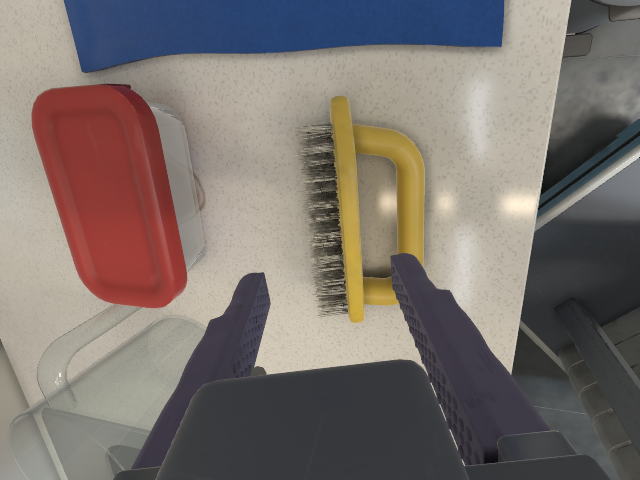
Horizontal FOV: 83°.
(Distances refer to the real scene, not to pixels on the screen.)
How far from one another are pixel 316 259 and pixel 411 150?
96 millimetres

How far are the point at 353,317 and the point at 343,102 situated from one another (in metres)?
0.149

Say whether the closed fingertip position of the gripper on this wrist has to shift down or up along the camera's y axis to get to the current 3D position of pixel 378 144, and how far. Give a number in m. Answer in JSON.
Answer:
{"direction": "up", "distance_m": 0.079}

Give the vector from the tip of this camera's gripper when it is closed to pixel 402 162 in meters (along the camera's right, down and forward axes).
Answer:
(0.049, -0.069, 0.069)

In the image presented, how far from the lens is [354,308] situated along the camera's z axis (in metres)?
0.265

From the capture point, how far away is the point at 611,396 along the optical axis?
667mm

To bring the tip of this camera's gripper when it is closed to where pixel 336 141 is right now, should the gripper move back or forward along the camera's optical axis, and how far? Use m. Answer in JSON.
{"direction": "forward", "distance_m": 0.050}

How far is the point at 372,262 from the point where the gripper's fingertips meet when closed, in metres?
0.140

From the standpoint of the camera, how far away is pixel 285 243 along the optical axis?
0.318m

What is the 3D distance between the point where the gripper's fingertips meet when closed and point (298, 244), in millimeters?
150

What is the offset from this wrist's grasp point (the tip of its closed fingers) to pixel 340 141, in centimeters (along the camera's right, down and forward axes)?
(0.8, -7.7, 4.9)

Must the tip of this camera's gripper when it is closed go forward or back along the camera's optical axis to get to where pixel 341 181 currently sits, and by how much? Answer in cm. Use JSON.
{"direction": "forward", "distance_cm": 5.4}

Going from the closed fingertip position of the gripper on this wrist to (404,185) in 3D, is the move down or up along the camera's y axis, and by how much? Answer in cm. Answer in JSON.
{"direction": "up", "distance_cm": 5.5}

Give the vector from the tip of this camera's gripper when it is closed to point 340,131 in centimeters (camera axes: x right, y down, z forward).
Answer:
(0.8, -8.3, 5.0)

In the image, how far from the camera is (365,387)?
4.4 cm

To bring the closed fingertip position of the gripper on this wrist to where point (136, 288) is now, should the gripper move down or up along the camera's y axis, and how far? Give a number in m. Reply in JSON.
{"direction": "down", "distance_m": 0.021}

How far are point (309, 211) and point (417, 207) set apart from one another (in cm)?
7.4

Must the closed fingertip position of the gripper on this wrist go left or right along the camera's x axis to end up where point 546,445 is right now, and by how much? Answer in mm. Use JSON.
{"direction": "right", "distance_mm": 37}

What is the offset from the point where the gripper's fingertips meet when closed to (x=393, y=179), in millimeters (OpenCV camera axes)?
(51, -64, 106)

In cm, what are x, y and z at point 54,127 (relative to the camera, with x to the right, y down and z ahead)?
(-19.2, -8.2, 26.4)
